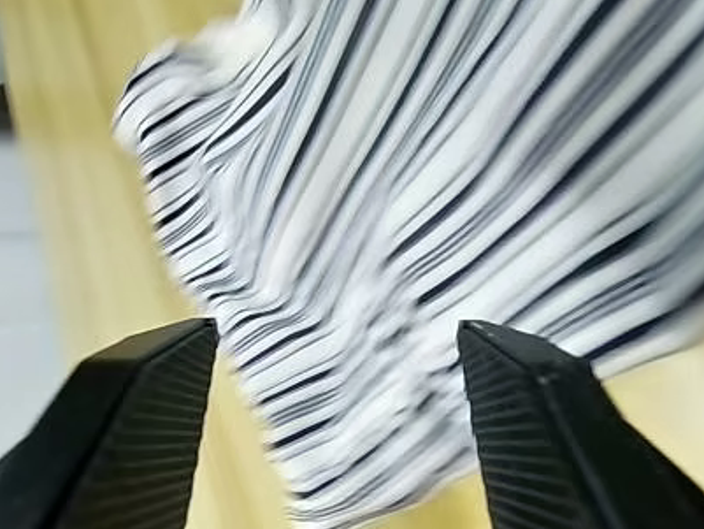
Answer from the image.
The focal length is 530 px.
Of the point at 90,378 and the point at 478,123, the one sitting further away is the point at 478,123.
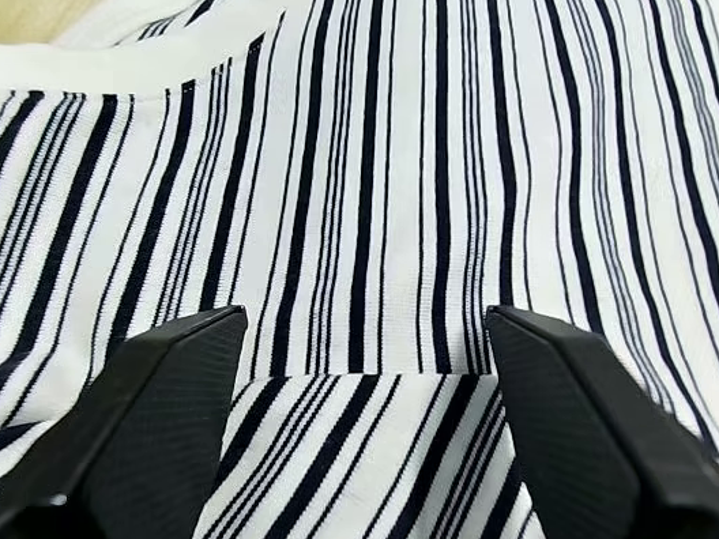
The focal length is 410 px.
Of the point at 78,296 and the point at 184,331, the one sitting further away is the point at 78,296.
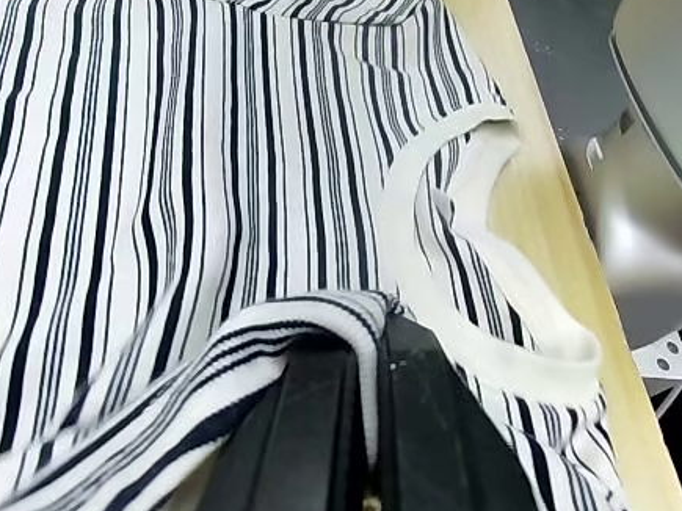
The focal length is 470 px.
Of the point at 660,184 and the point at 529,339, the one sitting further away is the point at 660,184.
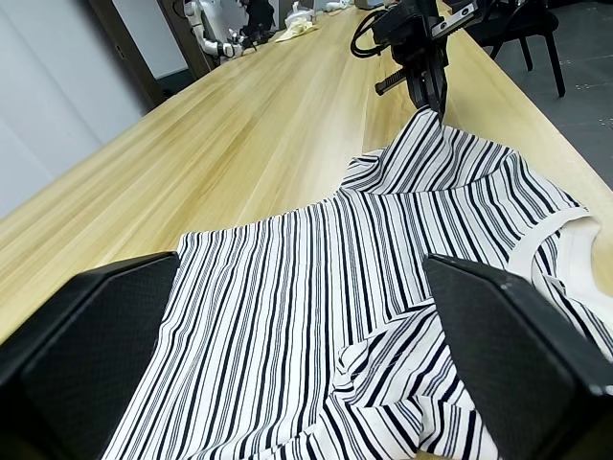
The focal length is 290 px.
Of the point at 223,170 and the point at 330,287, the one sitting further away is the point at 223,170.
